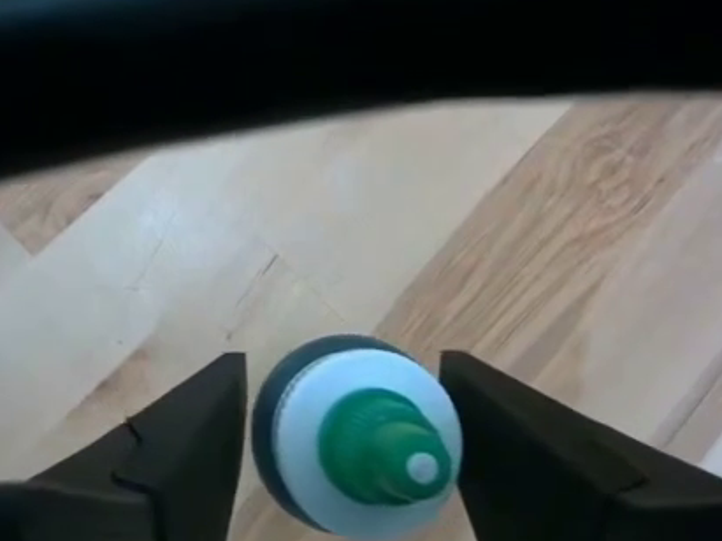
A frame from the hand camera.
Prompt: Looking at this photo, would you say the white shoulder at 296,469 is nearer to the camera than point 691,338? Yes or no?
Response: yes

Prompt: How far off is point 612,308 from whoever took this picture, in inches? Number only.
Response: 7.9

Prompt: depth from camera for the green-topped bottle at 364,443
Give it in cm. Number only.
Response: 8.1

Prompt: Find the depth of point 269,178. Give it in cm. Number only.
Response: 19.2

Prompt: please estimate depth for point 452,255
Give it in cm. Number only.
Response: 19.6

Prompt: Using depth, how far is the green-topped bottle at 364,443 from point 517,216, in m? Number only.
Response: 0.139

